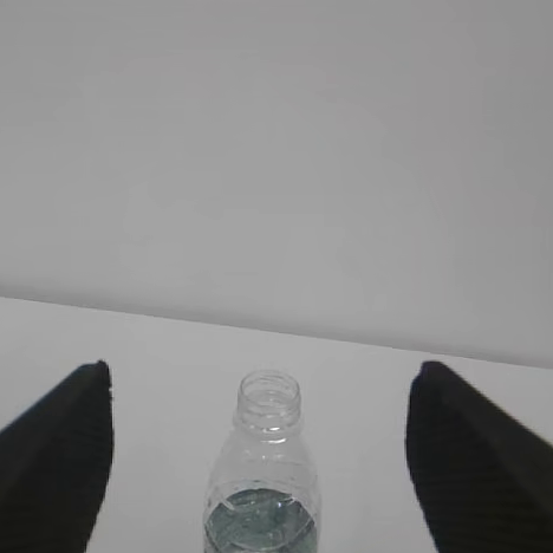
Query: How far ahead along the tool axis is the bottle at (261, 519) from the TCP?
[1] 9.8 cm
[2] 6.8 cm
Result: 1
Query: Please report the left/right offset of the bottle from the gripper.
Result: right: 0.3 cm
Query: how much up/down does the arm need to go, in the gripper's own frame, to face the bottle straight on
[1] down: 14.8 cm
[2] up: 14.8 cm
Result: 1
